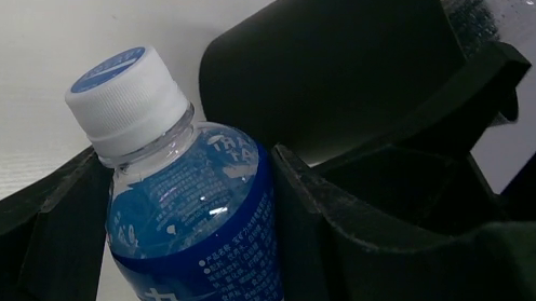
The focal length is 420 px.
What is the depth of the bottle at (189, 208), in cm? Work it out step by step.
True size ≈ 4.9 cm
Opposite edges: (107, 233), (271, 185)
Size in the image = √((271 - 107)² + (233 - 185)²) = 171 px
Depth = focal length × true size / size in the image = 420 × 4.9 / 171 = 12.0 cm
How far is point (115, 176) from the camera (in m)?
0.127
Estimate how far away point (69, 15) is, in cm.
37.0
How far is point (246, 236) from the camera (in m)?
0.113
